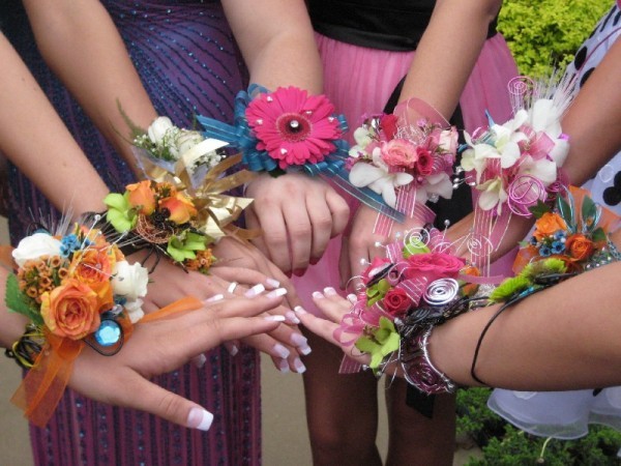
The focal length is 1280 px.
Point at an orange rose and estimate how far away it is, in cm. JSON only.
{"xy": [70, 310], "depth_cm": 93.5}
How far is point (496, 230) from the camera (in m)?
1.122
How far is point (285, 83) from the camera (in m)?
1.136
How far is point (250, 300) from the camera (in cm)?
101.6
